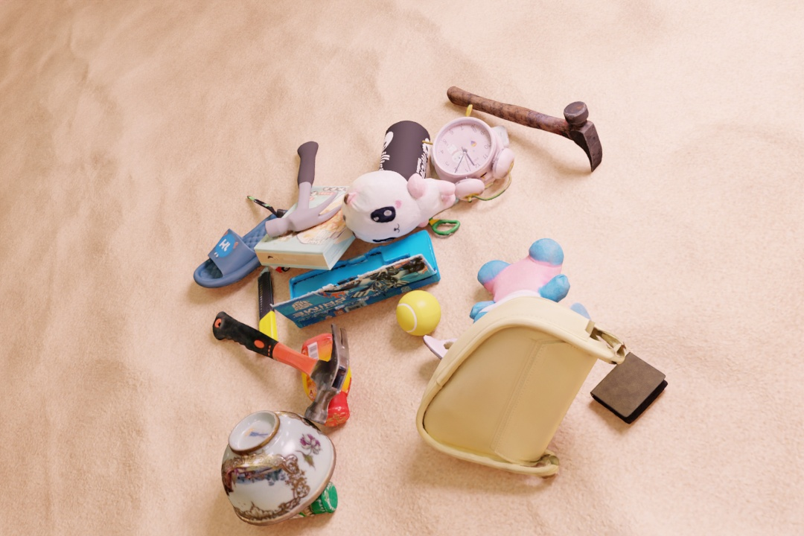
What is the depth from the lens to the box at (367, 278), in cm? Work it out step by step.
Edges: (276, 311), (435, 254)
Real size across the line of sight ≈ 25.8 cm
Size in pixels = √((435 − 276)² + (311 − 254)²) = 169 px
Focal length ≈ 680 px
Distance from the camera = focal length × real size / size in pixels = 680 × 25.8 / 169 = 103.8 cm
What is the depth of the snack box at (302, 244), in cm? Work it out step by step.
Edges: (345, 187), (267, 266)
Real size across the line of sight ≈ 18.7 cm
Size in pixels = √((345 − 267)² + (266 − 187)²) = 111 px
Distance from the camera = focal length × real size / size in pixels = 680 × 18.7 / 111 = 114.6 cm
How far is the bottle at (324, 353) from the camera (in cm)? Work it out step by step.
Edges: (321, 333), (332, 428)
Real size across the line of sight ≈ 13.9 cm
Size in pixels = √((332 − 321)² + (428 − 333)²) = 96 px
Distance from the camera = focal length × real size / size in pixels = 680 × 13.9 / 96 = 98.5 cm
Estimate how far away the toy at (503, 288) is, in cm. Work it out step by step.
Edges: (423, 336), (562, 269)
Real size across the line of sight ≈ 20.8 cm
Size in pixels = √((562 − 423)² + (336 − 269)²) = 154 px
Distance from the camera = focal length × real size / size in pixels = 680 × 20.8 / 154 = 91.8 cm
